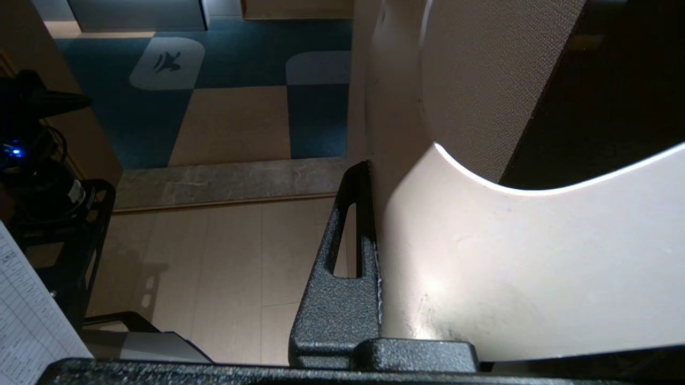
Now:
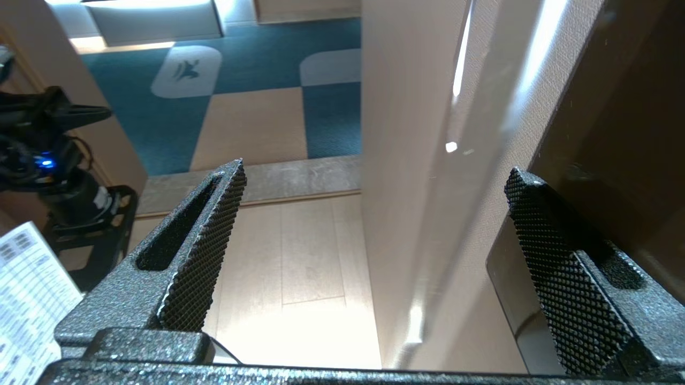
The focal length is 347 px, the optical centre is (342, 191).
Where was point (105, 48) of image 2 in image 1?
[80, 33]
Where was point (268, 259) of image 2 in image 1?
[248, 260]
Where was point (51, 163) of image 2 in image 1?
[21, 153]
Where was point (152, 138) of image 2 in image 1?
[129, 131]
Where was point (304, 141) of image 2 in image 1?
[288, 141]
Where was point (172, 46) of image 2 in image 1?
[153, 36]
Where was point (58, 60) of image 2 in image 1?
[29, 43]
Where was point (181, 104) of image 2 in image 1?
[160, 97]
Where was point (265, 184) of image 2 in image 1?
[247, 183]
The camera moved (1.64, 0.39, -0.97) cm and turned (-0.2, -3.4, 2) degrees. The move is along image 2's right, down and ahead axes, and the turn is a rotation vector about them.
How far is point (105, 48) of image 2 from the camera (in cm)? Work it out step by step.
In image 1: (80, 33)
Lens distortion: small
Corrected for the turn = (80, 33) rotated by (0.2, 3.4, -2) degrees = (106, 47)
Parallax in x = 106 - 105 = 1 px, too small to triangulate
Depth ≈ 278.6 cm
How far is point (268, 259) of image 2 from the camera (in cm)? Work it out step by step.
In image 1: (248, 260)
Lens distortion: small
Corrected for the turn = (248, 260) rotated by (0.2, 3.4, -2) degrees = (272, 261)
Parallax in x = 272 - 268 = 4 px, too small to triangulate
Depth ≈ 122.3 cm
